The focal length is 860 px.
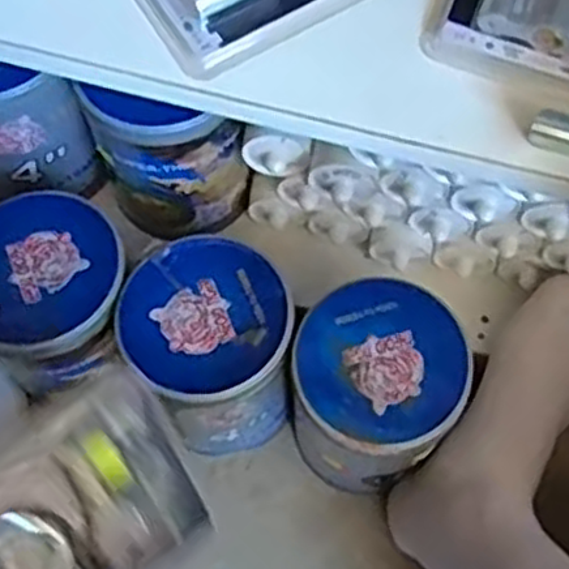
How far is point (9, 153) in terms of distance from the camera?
620 millimetres

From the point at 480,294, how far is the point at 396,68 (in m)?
0.307

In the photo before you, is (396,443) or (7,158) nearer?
(396,443)

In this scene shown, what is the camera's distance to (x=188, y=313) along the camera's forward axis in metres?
0.570

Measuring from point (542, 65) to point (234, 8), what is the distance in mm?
148

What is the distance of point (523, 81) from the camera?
0.393 meters

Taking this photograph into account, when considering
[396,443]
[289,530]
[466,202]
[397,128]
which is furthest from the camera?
[289,530]

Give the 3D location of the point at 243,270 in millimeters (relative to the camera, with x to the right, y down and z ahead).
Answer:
(-27, -9, 582)

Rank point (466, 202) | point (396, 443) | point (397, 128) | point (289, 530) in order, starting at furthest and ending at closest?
point (289, 530), point (466, 202), point (396, 443), point (397, 128)

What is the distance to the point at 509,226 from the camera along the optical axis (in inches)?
24.09

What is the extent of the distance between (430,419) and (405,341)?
52 mm

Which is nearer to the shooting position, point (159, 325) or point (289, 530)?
point (159, 325)

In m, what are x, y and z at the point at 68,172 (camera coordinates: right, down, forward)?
(-0.165, -0.086, 0.670)

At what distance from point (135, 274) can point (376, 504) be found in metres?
0.264

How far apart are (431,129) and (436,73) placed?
0.029 m

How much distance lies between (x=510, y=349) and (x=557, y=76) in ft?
0.868

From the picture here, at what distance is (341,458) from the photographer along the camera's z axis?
2.027 ft

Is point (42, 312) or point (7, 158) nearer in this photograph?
point (42, 312)

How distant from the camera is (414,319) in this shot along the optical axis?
0.561m

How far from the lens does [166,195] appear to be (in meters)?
0.629

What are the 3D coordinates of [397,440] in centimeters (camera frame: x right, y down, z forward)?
(7.0, 9.6, 53.5)

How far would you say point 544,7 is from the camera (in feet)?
1.274

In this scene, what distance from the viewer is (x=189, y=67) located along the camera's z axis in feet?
1.331
